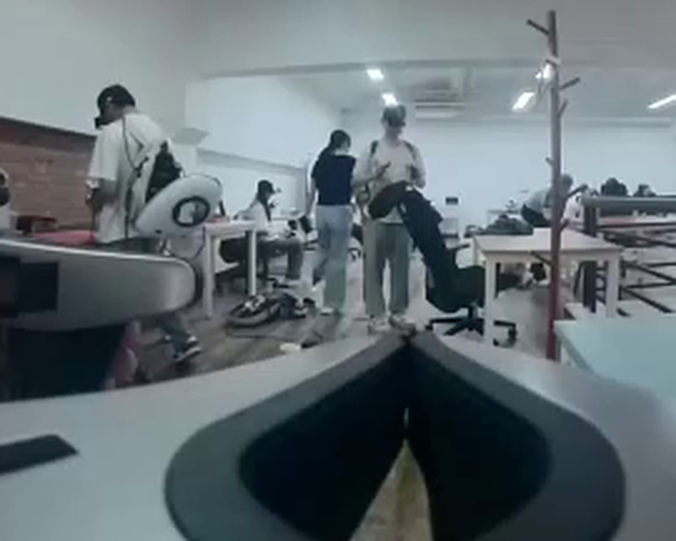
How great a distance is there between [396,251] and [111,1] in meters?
2.98

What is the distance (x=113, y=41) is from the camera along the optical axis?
241.9 centimetres

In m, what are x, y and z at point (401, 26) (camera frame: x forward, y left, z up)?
(2.663, -0.484, 2.010)

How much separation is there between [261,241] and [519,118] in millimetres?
4070

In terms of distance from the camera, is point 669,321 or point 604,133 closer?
point 669,321

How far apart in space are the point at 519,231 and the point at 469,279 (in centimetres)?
59.5

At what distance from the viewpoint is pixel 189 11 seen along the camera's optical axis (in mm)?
3025

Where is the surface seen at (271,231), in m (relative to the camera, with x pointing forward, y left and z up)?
(4.362, 0.753, 0.421)

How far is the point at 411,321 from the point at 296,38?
2603 mm

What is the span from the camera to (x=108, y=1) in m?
2.26

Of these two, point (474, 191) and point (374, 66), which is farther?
point (474, 191)

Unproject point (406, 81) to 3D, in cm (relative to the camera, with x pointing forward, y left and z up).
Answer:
(469.4, -90.6, 258.0)

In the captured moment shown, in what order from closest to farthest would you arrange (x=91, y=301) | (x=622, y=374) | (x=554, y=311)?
(x=91, y=301)
(x=622, y=374)
(x=554, y=311)

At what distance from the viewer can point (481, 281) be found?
8.043ft

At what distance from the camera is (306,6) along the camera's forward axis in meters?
2.83

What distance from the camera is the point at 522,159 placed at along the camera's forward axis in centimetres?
506.5

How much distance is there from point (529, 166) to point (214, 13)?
4.73 metres

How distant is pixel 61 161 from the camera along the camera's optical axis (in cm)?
236.0

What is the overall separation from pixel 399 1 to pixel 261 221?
9.268ft

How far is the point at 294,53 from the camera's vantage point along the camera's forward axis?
2943 millimetres

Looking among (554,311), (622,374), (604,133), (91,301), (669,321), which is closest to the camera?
(91,301)

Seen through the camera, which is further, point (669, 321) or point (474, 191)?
point (474, 191)

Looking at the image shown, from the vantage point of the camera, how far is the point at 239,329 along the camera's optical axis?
3046 millimetres
